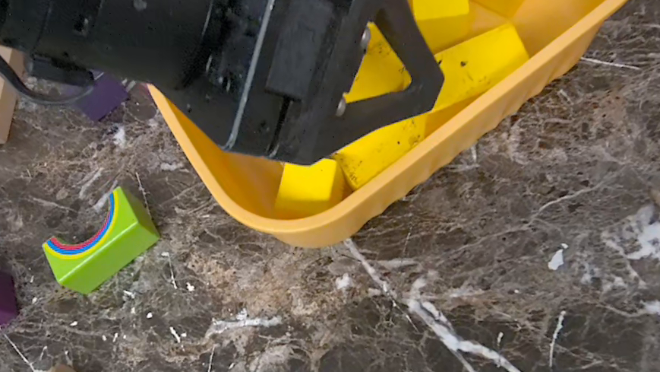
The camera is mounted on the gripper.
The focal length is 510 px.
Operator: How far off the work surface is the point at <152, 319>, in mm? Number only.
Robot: 0
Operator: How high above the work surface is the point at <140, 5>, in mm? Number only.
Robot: 178
